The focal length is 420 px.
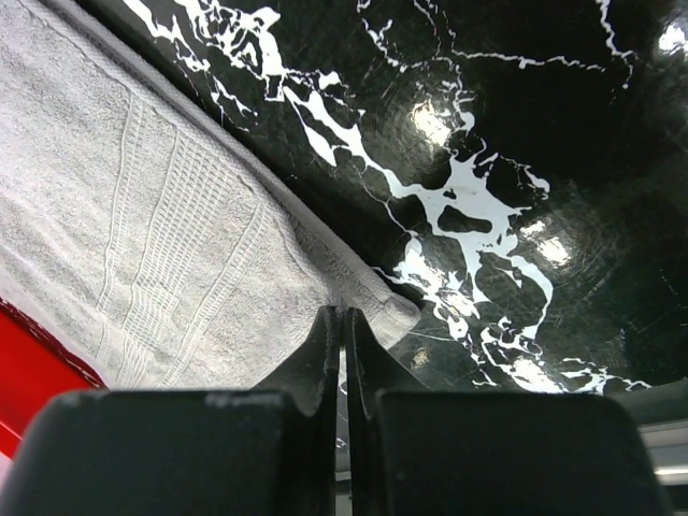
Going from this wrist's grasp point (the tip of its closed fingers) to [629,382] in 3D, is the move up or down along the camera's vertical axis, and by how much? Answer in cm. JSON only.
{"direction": "down", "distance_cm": 2.3}

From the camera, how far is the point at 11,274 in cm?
32.9

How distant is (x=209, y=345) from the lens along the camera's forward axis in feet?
0.802

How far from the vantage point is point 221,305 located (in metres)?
0.216

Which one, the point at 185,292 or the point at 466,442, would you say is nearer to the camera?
the point at 466,442

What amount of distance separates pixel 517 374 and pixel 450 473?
0.157 metres

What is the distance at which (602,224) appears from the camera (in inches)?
4.74

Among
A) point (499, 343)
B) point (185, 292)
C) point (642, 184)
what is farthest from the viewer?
point (185, 292)

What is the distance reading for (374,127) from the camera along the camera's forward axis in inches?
5.28

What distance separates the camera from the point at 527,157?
0.389ft

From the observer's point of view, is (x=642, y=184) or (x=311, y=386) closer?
(x=311, y=386)

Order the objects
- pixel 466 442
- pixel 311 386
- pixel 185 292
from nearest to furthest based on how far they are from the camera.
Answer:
pixel 466 442
pixel 311 386
pixel 185 292

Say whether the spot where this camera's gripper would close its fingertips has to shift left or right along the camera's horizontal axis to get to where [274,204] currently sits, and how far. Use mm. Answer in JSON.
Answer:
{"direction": "left", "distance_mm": 27}

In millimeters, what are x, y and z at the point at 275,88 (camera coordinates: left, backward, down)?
(25, -142, -59)

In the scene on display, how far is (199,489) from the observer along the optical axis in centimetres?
3.0

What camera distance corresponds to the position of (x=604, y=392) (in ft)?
0.515

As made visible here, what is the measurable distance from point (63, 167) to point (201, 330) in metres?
0.109

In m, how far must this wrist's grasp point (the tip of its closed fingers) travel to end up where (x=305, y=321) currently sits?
0.048

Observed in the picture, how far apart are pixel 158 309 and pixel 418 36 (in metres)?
0.208

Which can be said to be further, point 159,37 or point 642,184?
point 159,37

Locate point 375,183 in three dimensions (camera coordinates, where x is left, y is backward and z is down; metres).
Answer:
(-0.009, -0.146, -0.028)

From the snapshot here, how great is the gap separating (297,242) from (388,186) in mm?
47

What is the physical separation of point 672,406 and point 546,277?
68mm

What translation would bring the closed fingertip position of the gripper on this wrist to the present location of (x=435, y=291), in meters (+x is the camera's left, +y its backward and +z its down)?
(-0.036, -0.015, -0.008)

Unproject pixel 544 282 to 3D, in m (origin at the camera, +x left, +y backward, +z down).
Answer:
(-0.066, -0.140, 0.007)

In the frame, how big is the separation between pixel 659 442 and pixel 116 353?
335mm

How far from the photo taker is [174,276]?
0.727ft
